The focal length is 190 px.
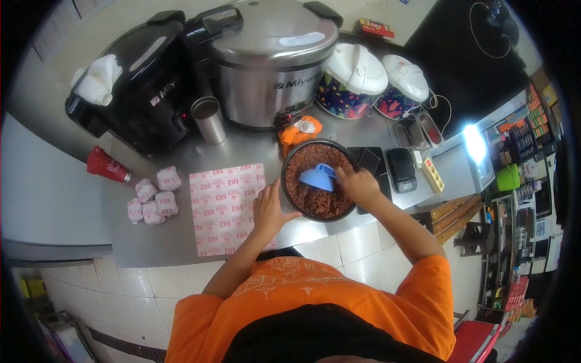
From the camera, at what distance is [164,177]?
1.651 feet

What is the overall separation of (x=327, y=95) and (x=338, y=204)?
15.05 inches

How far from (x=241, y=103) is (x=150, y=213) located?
1.481ft

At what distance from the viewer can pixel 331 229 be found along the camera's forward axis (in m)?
0.598

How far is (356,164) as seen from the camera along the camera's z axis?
535 mm

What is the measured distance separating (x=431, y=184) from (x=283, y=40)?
0.838 meters

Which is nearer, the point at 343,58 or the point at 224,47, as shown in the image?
the point at 224,47

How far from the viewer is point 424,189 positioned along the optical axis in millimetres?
664

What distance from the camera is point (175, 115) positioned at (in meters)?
0.454

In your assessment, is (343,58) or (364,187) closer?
(364,187)

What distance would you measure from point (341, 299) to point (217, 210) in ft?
1.484

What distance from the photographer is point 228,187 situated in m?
0.574

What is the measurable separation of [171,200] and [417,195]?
0.933m

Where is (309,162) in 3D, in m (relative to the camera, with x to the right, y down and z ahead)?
(0.077, -0.062, 0.561)

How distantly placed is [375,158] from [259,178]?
1.440 feet

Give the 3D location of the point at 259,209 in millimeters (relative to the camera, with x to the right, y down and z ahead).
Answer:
(-55, 62, 428)

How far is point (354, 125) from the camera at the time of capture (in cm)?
72.1

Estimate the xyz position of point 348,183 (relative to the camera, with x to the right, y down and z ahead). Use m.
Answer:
(0.151, 0.001, 0.416)

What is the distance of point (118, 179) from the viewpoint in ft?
1.495

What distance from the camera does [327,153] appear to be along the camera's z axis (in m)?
0.548
